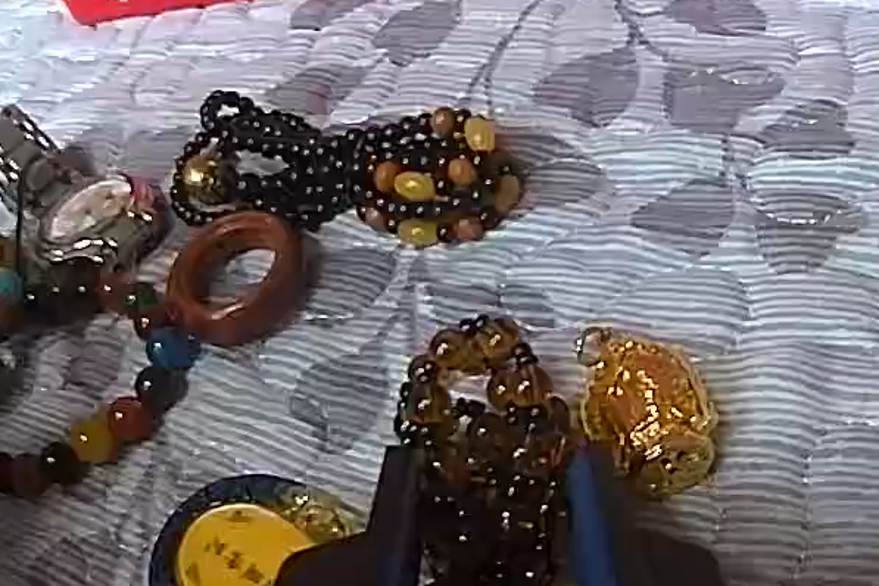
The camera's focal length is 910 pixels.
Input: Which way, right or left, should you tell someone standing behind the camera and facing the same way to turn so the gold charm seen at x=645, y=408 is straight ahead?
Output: Right.
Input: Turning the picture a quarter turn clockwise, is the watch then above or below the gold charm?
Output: Above.
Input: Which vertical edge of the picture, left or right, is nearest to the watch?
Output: Left.
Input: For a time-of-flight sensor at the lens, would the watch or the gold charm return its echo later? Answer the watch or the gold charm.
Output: The watch.
